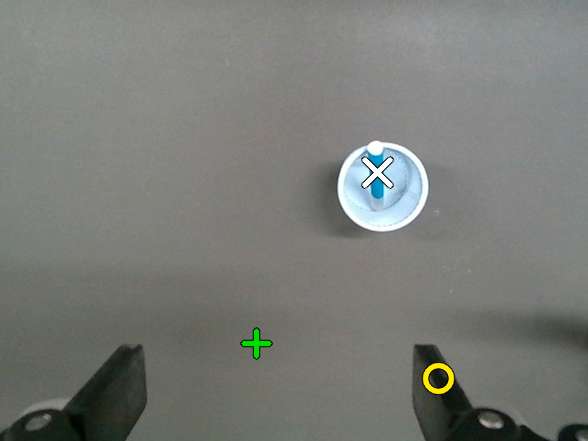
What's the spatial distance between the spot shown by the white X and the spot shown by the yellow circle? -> Around 35.7 centimetres.
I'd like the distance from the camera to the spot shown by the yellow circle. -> Around 12.7 centimetres.
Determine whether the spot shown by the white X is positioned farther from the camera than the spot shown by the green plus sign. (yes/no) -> No.
